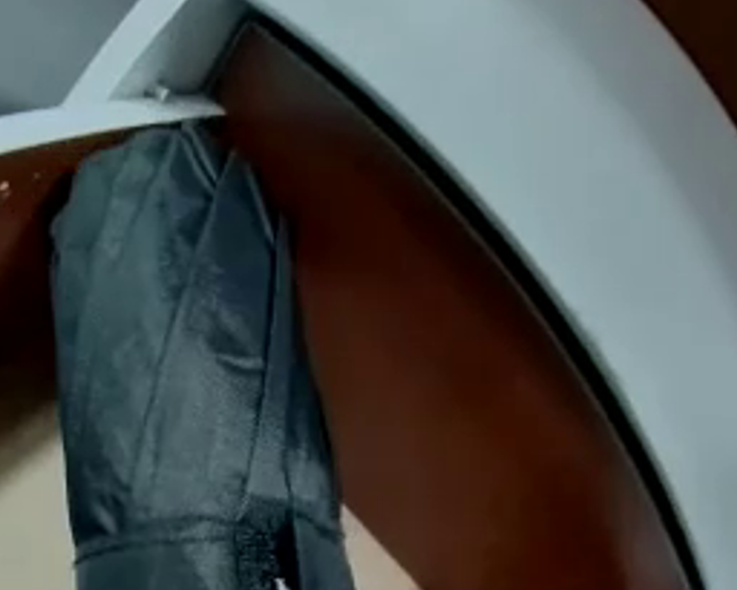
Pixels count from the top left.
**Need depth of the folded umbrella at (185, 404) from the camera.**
3.5 inches

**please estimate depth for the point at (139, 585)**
2.6 inches

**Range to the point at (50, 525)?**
4.0 inches

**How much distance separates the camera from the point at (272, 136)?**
5.9 inches

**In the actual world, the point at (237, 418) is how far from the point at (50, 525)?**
3.3 inches

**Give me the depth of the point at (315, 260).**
6.4 inches

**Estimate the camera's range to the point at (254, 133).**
6.0 inches

